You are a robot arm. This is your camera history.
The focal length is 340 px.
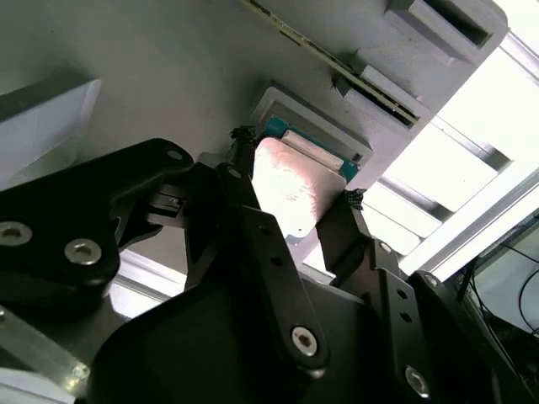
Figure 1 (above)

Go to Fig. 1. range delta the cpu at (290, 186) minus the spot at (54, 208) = 74 millimeters
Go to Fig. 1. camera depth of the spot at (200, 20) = 140 millimeters
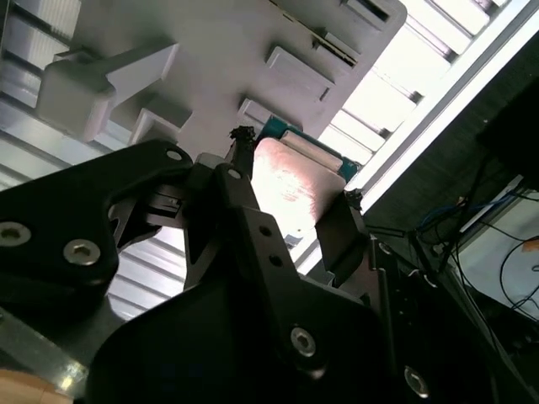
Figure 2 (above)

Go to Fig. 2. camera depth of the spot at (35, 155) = 334 millimeters
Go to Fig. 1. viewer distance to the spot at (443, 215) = 197 millimeters
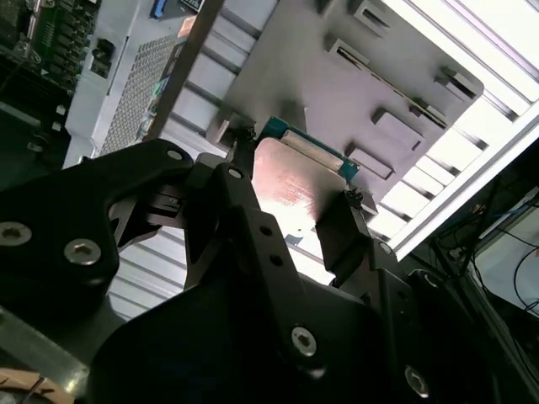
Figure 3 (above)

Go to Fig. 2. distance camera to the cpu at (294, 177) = 144 millimeters
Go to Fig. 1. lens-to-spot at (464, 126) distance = 166 millimeters
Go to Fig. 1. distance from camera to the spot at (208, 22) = 141 millimeters
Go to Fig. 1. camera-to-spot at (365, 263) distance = 112 millimeters
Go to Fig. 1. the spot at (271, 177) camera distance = 142 millimeters
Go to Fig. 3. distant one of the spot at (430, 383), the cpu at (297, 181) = the cpu at (297, 181)
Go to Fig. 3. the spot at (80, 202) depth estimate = 74 millimeters
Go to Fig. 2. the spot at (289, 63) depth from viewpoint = 263 millimeters
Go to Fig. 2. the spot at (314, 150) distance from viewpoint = 139 millimeters
